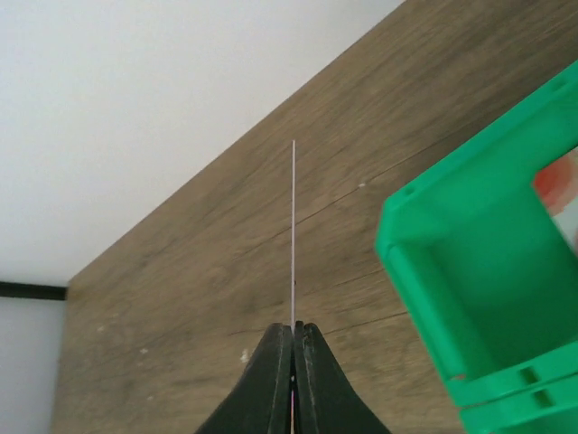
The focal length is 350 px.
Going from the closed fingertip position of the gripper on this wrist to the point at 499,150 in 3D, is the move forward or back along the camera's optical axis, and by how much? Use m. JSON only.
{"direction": "forward", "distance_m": 0.108}

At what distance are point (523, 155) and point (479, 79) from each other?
105 mm

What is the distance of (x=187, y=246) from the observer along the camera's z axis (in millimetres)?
526

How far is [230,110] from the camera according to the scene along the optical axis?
458mm

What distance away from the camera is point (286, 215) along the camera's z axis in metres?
0.399

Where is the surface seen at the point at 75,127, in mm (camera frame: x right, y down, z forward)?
(-270, -113, 445)

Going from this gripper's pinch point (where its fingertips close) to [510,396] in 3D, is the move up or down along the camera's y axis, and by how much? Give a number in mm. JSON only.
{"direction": "down", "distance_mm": 48}

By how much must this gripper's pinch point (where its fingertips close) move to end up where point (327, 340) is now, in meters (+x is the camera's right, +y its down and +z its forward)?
(0.035, 0.079, 0.228)

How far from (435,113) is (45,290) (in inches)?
37.59

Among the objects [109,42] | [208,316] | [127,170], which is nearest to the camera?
[109,42]

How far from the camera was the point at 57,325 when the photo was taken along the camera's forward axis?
858 mm

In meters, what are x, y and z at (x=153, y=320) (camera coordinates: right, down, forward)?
(-0.207, 0.160, 0.542)

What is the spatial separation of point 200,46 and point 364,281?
0.294m

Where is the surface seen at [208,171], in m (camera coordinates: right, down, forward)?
(-0.121, -0.070, 0.538)

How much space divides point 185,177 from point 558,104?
49.5 cm

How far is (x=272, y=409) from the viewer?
0.190 ft

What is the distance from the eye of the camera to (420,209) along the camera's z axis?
0.231 metres

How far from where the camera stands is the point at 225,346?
416 millimetres

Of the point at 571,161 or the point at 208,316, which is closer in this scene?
the point at 571,161

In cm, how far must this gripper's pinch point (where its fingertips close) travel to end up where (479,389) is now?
13.7

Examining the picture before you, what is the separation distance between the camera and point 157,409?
0.479 metres

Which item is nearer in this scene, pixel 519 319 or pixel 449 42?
pixel 519 319

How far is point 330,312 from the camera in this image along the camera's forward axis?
329 mm

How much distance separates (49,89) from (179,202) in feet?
0.784

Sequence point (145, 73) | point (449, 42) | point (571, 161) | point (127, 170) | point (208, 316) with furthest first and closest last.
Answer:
point (127, 170) > point (208, 316) > point (145, 73) > point (449, 42) > point (571, 161)

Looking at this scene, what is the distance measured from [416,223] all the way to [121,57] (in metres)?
0.341

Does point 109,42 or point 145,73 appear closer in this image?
point 109,42
